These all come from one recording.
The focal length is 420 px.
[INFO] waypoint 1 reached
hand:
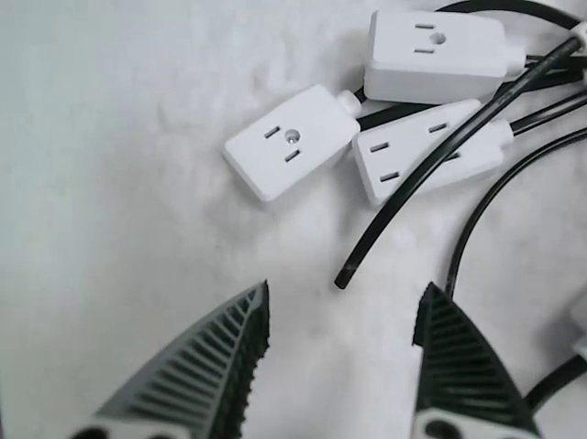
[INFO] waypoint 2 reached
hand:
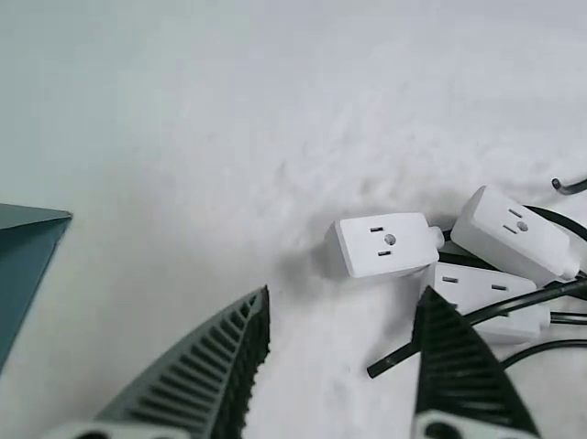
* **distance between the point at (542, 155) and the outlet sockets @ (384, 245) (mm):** 106
